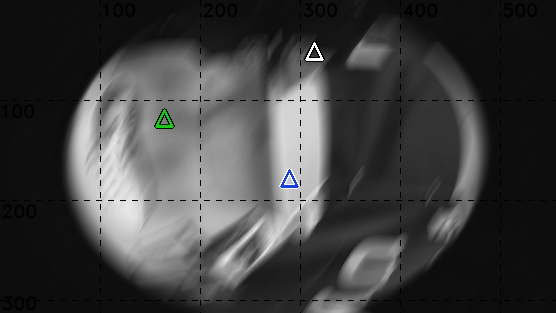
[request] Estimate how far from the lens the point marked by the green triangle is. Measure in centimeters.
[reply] Close to 19.5 cm.
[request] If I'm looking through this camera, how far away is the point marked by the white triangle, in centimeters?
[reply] It's about 6.4 cm away.
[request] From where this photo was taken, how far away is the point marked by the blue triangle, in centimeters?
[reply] Somewhere near 17.5 cm.
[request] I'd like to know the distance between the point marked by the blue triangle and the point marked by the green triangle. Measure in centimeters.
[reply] I get 24.3 cm.
